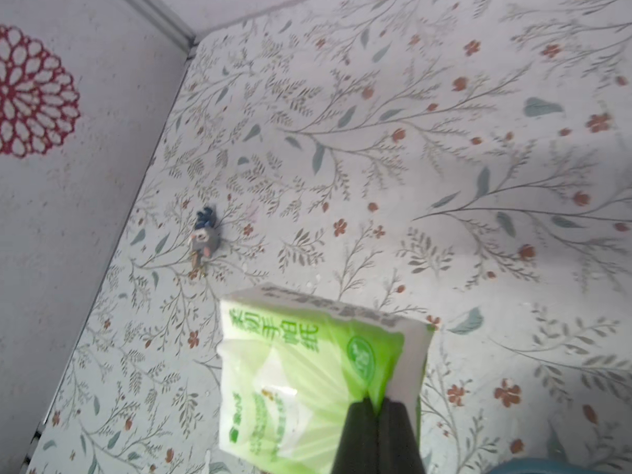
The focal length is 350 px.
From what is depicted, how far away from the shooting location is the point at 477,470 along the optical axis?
0.223m

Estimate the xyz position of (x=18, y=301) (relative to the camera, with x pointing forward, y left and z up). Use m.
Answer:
(0.597, 0.421, -0.085)

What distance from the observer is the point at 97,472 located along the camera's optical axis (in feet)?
1.471

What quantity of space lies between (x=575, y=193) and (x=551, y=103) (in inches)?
3.13

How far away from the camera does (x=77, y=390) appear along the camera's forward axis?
523 millimetres

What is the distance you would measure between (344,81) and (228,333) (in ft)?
1.147

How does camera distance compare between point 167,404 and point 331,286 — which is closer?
point 331,286

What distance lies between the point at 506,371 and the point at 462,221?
4.43 inches

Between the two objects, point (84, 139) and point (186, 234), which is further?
point (84, 139)

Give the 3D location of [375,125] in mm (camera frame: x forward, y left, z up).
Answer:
(367, -66, 111)

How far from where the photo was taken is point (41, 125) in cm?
60.4

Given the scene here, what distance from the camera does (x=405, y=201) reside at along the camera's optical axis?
31.7 cm

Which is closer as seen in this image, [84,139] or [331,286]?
[331,286]

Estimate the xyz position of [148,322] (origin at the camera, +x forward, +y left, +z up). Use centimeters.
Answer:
(48.6, 20.1, -9.8)

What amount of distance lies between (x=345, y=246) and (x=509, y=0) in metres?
0.281

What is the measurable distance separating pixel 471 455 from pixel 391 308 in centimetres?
11.3

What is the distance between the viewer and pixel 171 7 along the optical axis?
66.8 centimetres

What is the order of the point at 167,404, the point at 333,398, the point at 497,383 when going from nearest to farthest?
the point at 333,398
the point at 497,383
the point at 167,404

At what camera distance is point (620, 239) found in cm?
20.7

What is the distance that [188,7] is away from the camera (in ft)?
2.152

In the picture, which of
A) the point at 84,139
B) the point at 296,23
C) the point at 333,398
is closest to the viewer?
the point at 333,398

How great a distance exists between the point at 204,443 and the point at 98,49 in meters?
0.607

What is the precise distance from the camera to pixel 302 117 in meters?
0.441
